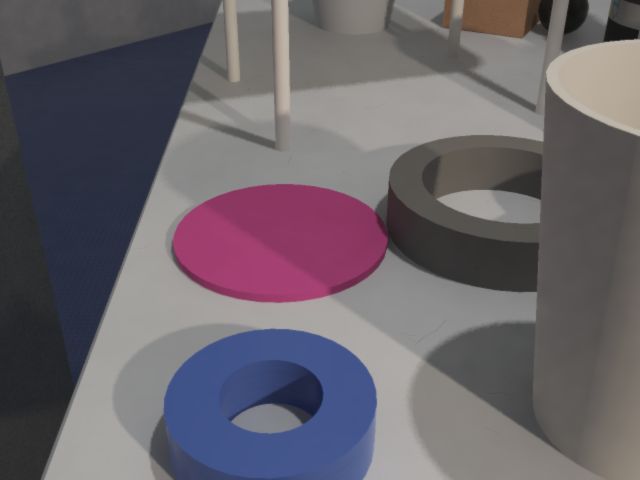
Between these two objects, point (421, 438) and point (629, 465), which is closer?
point (629, 465)

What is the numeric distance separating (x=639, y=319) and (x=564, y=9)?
11.86 inches

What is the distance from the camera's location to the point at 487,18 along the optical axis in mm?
619

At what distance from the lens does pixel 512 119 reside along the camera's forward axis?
0.466m

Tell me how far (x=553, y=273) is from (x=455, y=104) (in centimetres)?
29.7

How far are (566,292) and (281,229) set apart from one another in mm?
164

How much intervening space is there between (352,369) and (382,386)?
2.6cm

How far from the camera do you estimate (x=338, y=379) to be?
0.767 feet

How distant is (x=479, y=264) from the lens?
304mm

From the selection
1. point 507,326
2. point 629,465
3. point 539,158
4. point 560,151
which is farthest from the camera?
point 539,158

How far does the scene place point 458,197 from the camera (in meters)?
0.377

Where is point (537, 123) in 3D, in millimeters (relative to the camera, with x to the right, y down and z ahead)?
(134, -72, 460)

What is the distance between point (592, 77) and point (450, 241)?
0.102 meters

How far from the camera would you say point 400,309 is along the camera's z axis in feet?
0.973

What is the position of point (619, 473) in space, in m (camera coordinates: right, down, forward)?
(0.088, 0.069, 0.221)

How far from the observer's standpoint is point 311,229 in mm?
342

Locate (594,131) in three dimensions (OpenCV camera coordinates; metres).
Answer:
(0.064, -0.025, 0.173)

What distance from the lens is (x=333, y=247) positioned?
12.94 inches

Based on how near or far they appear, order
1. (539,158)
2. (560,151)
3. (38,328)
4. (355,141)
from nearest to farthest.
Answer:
(560,151)
(539,158)
(355,141)
(38,328)

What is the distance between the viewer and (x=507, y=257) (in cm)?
29.9

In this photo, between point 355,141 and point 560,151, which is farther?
point 355,141

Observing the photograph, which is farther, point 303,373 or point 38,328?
point 38,328

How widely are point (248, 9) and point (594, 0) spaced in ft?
1.098
